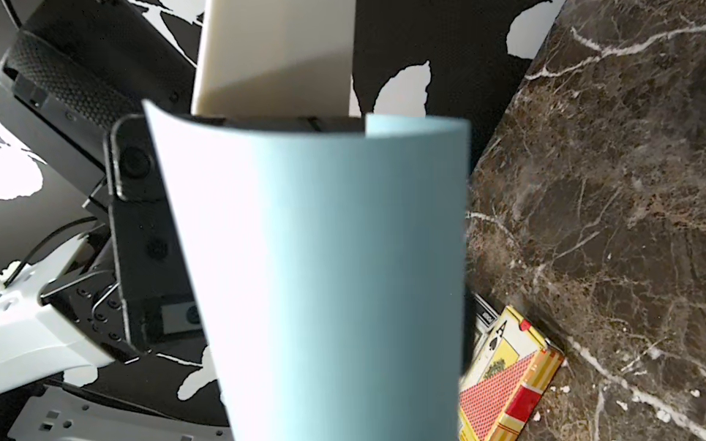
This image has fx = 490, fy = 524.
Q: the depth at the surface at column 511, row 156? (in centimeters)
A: That's 54.5 centimeters.
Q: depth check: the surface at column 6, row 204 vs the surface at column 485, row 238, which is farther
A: The surface at column 6, row 204 sits farther back.
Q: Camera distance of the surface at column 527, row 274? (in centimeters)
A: Around 43.2 centimeters.
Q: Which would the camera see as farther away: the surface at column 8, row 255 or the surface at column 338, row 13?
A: Looks like the surface at column 8, row 255.
